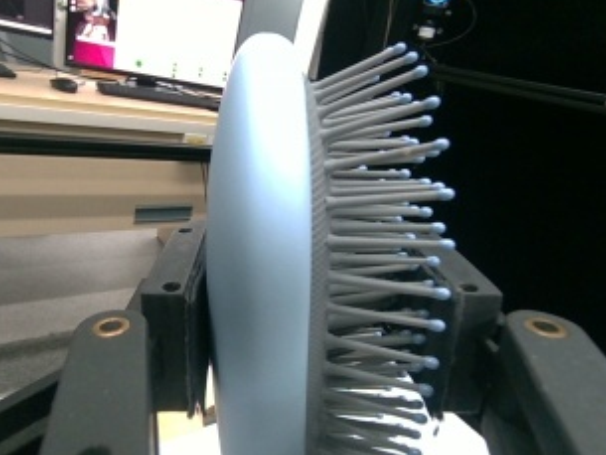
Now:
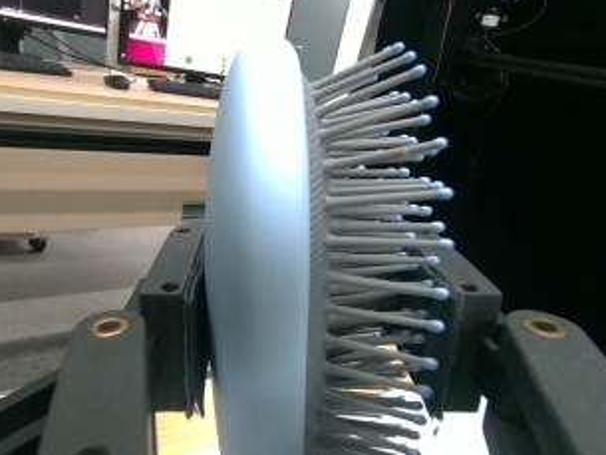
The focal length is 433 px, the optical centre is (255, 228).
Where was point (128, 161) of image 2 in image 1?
[76, 166]
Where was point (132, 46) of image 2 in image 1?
[79, 48]
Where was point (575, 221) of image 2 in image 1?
[504, 219]
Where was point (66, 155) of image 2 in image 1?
[11, 160]
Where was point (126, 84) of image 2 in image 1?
[73, 87]
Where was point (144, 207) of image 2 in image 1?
[94, 212]
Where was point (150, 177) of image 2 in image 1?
[100, 182]
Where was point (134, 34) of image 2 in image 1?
[81, 36]
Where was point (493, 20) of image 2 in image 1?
[429, 32]
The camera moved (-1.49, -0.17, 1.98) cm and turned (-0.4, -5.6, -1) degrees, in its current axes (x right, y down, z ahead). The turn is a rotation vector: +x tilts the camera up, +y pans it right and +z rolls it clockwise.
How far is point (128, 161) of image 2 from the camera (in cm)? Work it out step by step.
Same point in image 1: (76, 166)
Lens distortion: small
Without the rotation = (76, 166) rotated by (0.4, 5.6, 1) degrees = (125, 162)
Parallax in x = 125 − 128 = -3 px, too small to triangulate
Depth by eye ≈ 130.1 cm
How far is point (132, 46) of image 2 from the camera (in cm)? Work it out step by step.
Same point in image 1: (79, 48)
Lens distortion: small
Without the rotation = (79, 48) rotated by (0.4, 5.6, 1) degrees = (129, 48)
Parallax in x = 129 − 132 = -3 px, too small to triangulate
Depth by eye ≈ 147.1 cm
